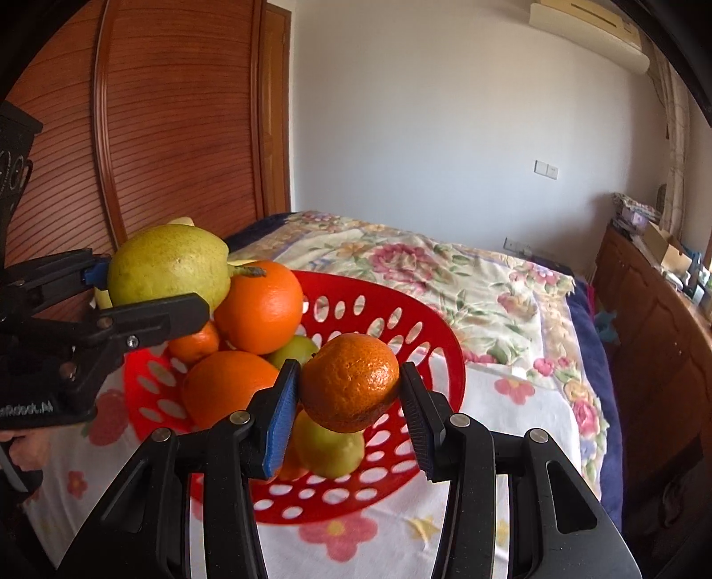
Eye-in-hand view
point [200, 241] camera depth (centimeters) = 11.4
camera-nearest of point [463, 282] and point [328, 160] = point [463, 282]
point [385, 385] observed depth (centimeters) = 10.1
